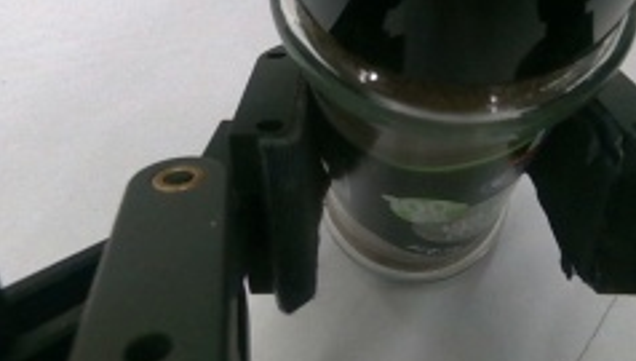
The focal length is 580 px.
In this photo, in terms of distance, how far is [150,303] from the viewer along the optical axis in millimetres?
40

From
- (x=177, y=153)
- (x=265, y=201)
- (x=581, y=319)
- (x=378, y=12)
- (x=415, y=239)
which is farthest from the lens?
(x=177, y=153)

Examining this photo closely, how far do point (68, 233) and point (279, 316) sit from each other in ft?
0.17

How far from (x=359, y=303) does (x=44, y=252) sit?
7.1cm

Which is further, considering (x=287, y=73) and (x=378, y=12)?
(x=287, y=73)

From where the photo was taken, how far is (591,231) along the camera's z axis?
0.207 feet

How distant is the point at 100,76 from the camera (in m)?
0.15

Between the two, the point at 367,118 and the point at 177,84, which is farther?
the point at 177,84

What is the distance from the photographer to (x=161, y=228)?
49 mm

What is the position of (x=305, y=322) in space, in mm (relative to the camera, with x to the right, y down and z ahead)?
(-2, 30, 126)

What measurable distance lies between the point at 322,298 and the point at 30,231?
0.224ft

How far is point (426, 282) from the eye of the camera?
12.6cm

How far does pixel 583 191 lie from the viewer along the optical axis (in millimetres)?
65

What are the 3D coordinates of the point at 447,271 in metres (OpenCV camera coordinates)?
(0.028, 0.019, 0.121)

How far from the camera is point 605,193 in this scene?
0.06m

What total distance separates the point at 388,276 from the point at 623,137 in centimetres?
7.5

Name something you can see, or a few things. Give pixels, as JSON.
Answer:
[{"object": "small glass jar", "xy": [452, 25]}]

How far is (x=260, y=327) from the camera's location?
12.7cm
